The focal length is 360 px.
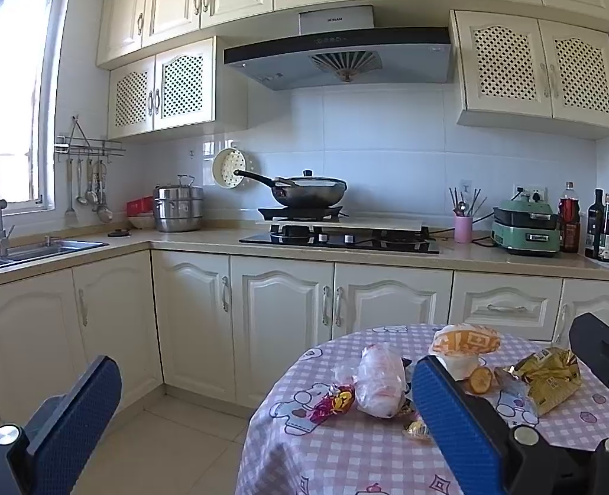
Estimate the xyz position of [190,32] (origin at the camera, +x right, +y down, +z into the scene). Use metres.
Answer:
(-0.511, -1.027, 1.456)

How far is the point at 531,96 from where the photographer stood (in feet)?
3.787

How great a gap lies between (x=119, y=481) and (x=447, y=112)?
6.799 ft

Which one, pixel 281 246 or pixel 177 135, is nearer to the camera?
pixel 281 246

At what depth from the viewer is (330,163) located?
1783 mm

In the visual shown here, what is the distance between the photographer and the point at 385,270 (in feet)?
3.917

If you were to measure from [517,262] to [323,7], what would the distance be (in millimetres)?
1220

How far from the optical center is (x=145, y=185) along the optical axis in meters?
2.149

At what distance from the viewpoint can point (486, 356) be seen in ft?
1.969

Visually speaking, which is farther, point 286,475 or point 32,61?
point 32,61

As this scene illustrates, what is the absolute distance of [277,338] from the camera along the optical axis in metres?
1.368

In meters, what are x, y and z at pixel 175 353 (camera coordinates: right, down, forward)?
(-0.587, 0.491, 1.557)

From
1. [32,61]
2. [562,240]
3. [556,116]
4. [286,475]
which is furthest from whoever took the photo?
[32,61]

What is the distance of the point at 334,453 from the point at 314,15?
1535mm

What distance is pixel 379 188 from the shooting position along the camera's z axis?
172.1 centimetres

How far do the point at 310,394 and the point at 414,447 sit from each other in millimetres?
180

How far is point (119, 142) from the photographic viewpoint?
1.912m

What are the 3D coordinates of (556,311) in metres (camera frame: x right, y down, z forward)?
(0.864, 0.208, 1.012)

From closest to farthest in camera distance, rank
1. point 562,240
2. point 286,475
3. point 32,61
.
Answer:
point 286,475, point 562,240, point 32,61

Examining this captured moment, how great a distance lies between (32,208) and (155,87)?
91.0cm

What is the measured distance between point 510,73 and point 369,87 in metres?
0.716

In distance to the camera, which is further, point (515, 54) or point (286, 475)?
point (515, 54)

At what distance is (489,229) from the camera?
155.1 cm
